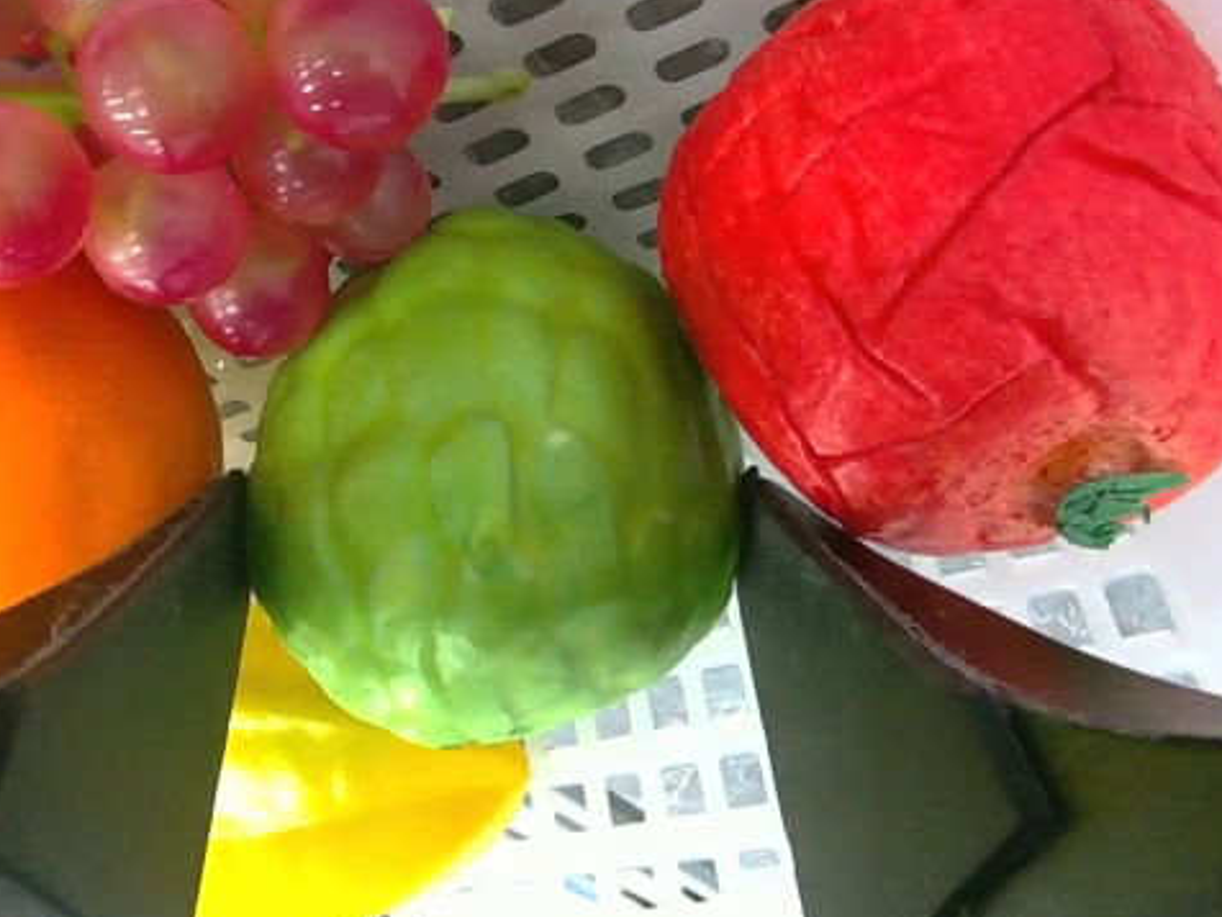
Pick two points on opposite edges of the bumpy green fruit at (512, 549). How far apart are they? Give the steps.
True span ≈ 6.2 cm
Opposite edges: (380, 270), (590, 714)
Apparent span = sqrt((590 - 380)^2 + (714 - 270)^2) = 491 px
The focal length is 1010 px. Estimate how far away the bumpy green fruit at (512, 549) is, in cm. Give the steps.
Distance = focal length * true span / apparent span = 1010 * 6.2 / 491 = 12.8 cm
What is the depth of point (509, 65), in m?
0.140
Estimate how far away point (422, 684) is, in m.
0.119
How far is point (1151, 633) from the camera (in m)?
0.140
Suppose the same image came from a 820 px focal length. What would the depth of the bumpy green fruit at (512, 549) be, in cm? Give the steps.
Distance = focal length * true span / apparent span = 820 * 6.2 / 491 = 10.4 cm
